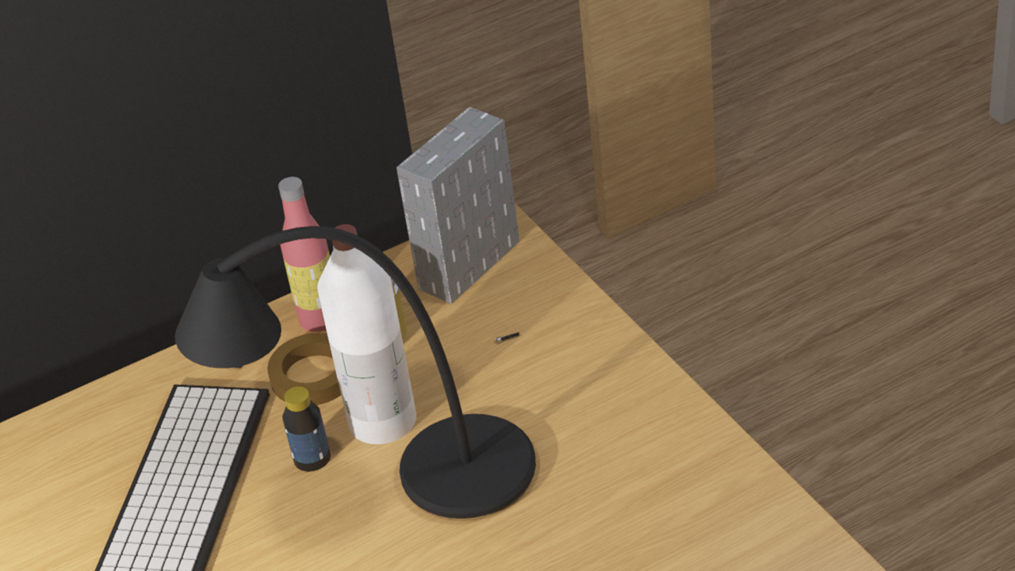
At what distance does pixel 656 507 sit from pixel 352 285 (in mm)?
448

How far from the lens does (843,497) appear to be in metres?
3.348

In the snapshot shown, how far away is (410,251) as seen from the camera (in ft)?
8.598

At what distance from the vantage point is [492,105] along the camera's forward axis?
436.5 cm

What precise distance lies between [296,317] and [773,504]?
2.379ft

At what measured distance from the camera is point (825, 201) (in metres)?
3.976

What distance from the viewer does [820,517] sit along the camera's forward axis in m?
2.178

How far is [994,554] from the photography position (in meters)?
3.216

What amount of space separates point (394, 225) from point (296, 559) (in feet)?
3.238

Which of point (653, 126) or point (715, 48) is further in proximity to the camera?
point (715, 48)

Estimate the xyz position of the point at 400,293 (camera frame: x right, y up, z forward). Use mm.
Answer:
(-148, -11, 2554)

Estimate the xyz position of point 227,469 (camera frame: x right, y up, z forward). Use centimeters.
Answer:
(-34.8, -22.8, 231.2)

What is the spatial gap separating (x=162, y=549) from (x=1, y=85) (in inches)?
29.61

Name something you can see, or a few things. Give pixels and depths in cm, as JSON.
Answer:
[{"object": "bottle", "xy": [366, 345], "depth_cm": 223.0}, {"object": "box", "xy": [459, 204], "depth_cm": 245.6}]

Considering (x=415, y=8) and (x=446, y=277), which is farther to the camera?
(x=415, y=8)

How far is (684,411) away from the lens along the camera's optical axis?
2329 mm

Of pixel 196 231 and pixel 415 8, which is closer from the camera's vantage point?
pixel 196 231

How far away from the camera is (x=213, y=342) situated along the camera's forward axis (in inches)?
78.77
